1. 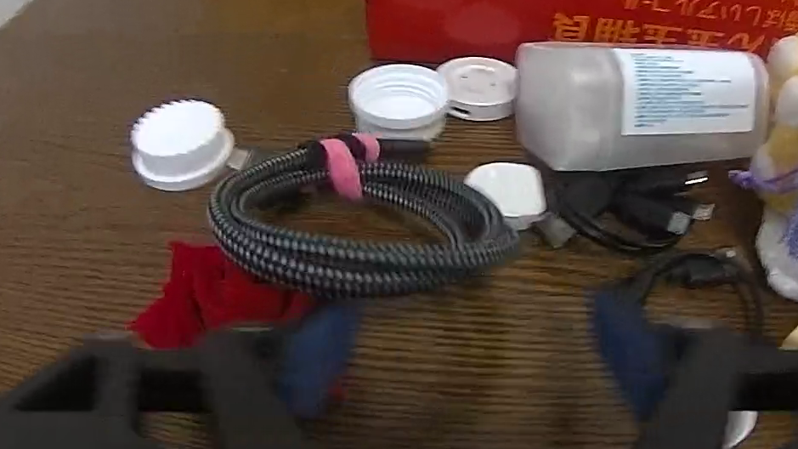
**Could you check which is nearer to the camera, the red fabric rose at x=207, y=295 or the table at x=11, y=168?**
The red fabric rose.

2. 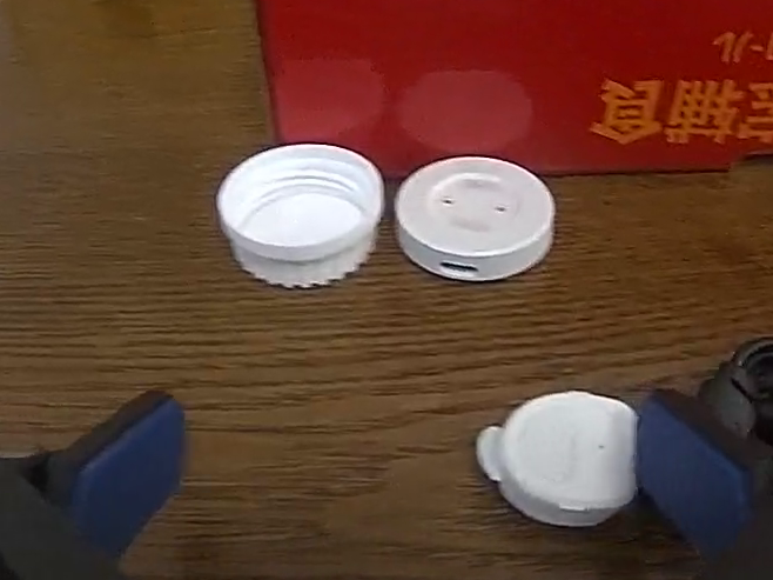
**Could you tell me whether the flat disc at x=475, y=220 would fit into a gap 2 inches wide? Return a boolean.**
True

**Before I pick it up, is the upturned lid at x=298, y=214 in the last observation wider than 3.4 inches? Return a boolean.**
False

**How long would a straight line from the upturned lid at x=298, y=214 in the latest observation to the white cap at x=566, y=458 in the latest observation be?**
3.6 inches.

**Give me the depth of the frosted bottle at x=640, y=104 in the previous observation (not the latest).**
8.0 inches.

